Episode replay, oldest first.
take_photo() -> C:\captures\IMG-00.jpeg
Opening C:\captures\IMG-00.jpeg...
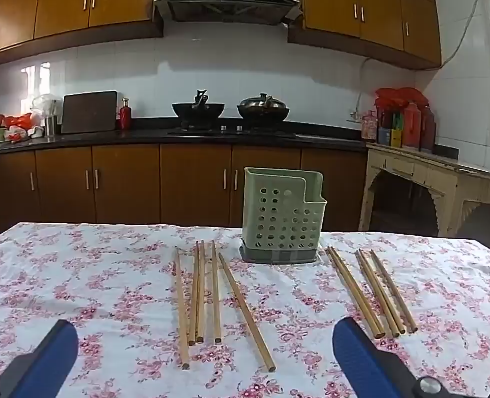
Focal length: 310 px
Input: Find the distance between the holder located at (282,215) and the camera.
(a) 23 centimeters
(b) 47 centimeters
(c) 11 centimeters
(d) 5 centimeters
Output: (b) 47 centimeters
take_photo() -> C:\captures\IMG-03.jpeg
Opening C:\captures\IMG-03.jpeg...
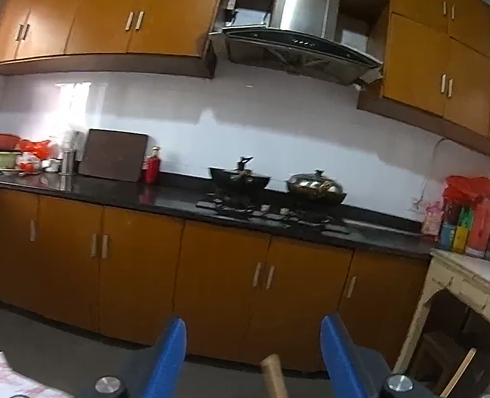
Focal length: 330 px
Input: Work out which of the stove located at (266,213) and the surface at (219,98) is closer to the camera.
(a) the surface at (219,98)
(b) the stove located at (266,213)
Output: (b) the stove located at (266,213)
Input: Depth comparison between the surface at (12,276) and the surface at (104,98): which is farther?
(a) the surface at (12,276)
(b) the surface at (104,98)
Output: (b) the surface at (104,98)
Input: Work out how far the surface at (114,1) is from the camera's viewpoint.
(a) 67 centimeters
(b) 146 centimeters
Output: (b) 146 centimeters
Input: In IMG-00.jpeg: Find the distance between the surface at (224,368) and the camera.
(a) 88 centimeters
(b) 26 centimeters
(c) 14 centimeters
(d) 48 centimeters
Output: (b) 26 centimeters
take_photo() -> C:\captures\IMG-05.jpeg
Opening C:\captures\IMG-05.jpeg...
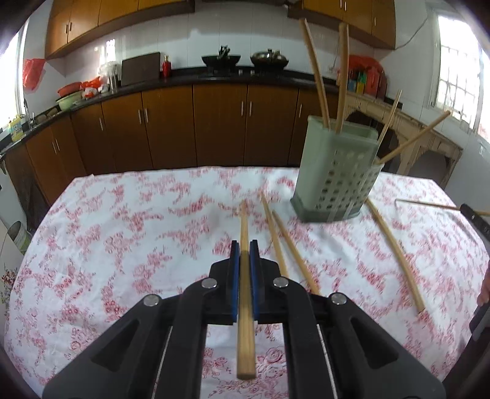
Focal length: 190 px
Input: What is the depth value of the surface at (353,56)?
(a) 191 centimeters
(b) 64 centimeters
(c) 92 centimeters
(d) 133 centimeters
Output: (d) 133 centimeters
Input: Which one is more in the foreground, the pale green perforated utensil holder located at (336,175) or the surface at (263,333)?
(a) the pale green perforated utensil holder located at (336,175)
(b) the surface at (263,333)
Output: (b) the surface at (263,333)
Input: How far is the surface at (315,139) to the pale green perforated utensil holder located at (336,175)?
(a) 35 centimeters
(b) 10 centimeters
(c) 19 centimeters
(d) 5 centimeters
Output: (d) 5 centimeters
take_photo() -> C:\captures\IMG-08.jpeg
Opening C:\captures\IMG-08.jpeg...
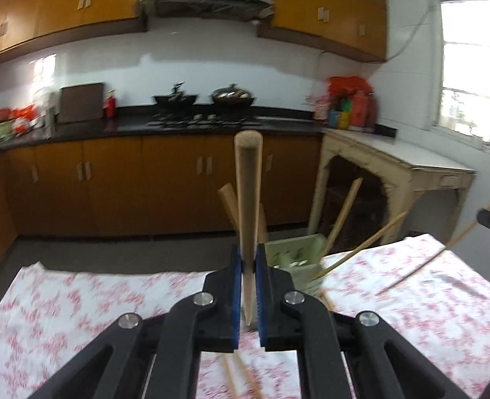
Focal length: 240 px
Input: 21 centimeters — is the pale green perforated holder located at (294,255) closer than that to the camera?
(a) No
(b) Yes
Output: (a) No
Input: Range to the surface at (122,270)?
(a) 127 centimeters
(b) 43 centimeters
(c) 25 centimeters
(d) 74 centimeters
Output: (a) 127 centimeters
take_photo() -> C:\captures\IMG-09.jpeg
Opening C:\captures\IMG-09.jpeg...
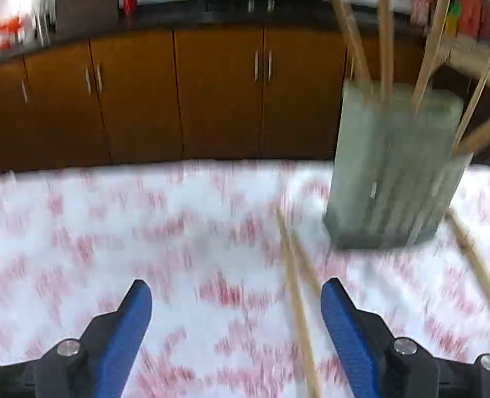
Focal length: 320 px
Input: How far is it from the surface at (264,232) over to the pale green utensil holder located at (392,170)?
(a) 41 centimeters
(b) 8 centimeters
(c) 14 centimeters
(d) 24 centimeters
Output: (c) 14 centimeters
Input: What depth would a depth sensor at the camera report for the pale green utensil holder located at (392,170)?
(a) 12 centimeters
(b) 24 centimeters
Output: (b) 24 centimeters
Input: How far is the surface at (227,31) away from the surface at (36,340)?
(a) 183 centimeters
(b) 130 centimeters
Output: (b) 130 centimeters
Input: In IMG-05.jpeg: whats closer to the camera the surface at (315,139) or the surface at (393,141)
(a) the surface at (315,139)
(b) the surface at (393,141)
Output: (a) the surface at (315,139)
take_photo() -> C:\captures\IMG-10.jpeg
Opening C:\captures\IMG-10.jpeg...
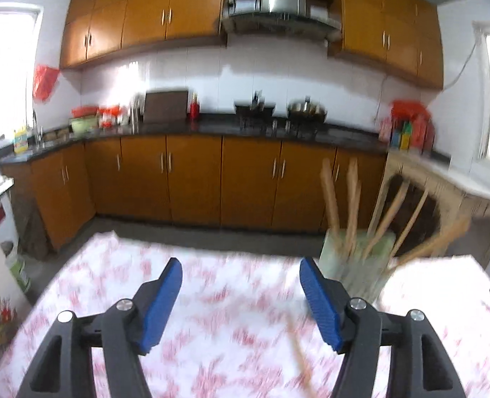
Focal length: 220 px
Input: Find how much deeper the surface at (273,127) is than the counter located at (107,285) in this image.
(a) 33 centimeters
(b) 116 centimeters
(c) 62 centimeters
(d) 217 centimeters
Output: (b) 116 centimeters
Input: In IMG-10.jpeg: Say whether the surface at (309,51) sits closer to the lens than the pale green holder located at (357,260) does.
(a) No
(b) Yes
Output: (a) No
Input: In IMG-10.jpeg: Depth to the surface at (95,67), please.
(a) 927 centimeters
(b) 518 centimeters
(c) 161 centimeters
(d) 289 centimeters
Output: (c) 161 centimeters
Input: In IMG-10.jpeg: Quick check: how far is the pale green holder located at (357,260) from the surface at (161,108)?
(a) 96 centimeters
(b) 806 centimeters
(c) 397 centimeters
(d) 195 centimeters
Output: (d) 195 centimeters
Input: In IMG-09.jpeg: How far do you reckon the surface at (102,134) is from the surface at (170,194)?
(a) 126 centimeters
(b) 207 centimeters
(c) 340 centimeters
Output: (a) 126 centimeters
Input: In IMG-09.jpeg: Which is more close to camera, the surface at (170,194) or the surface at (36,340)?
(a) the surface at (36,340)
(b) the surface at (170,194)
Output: (a) the surface at (36,340)
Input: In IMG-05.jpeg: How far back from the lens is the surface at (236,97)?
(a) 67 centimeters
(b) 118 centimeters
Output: (b) 118 centimeters
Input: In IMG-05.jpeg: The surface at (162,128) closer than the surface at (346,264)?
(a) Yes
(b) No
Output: (b) No
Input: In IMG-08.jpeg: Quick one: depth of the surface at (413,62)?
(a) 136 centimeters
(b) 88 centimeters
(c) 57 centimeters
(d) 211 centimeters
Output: (a) 136 centimeters
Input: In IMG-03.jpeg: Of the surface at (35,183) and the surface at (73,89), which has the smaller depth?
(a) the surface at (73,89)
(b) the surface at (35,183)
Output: (b) the surface at (35,183)
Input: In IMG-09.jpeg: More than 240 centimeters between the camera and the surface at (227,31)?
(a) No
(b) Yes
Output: (a) No
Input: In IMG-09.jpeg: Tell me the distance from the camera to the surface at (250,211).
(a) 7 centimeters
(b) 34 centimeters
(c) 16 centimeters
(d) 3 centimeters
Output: (b) 34 centimeters
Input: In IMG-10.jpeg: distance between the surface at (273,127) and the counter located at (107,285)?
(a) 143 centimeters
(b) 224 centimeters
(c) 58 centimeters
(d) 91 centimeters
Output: (a) 143 centimeters
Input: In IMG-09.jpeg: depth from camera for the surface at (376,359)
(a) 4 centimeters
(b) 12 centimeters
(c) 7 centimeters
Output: (c) 7 centimeters
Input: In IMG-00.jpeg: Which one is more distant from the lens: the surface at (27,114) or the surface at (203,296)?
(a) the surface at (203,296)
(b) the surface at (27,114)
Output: (b) the surface at (27,114)
